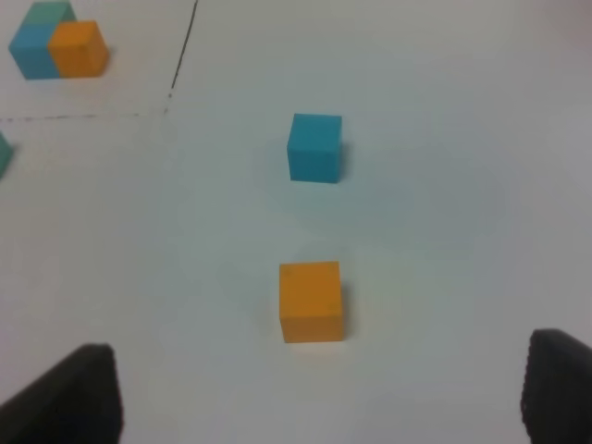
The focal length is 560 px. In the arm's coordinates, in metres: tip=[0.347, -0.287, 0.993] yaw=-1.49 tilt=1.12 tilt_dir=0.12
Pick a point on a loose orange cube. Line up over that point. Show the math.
Loose orange cube: at (312, 300)
Spot straight below the gripper: below the picture
Offset right in the picture ~ 0.000 m
Offset up in the picture ~ 0.145 m
Picture right, in the arm's axes = (cos(yaw), sin(yaw)) = (cos(-1.49), sin(-1.49)) = (0.081, -0.997)
Picture up, in the arm's axes = (-sin(yaw), cos(yaw)) = (0.997, 0.081)
Move = offset right * picture right + offset up * picture up = 0.000 * (0.081, -0.997) + 0.145 * (0.997, 0.081) = (0.145, 0.012) m
New position = tip + move = (0.347, -0.287) + (0.145, 0.012) = (0.492, -0.275) m
Length of the move = sqrt(0.145**2 + 0.012**2) = 0.145 m
Lined up before moving (within 0.02 m)? 0.145 >= 0.02, so no
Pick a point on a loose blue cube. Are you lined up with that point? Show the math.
Loose blue cube: at (314, 147)
Spot straight below the gripper: below the picture
Offset right in the picture ~ 0.007 m
Offset up in the picture ~ 0.282 m
Picture right, in the arm's axes = (cos(yaw), sin(yaw)) = (cos(-1.49), sin(-1.49)) = (0.081, -0.997)
Picture up, in the arm's axes = (-sin(yaw), cos(yaw)) = (0.997, 0.081)
Move = offset right * picture right + offset up * picture up = 0.007 * (0.081, -0.997) + 0.282 * (0.997, 0.081) = (0.282, 0.016) m
New position = tip + move = (0.347, -0.287) + (0.282, 0.016) = (0.629, -0.271) m
Length of the move = sqrt(0.282**2 + 0.016**2) = 0.282 m
Lined up (within 0.02 m)? 0.282 >= 0.02, so no
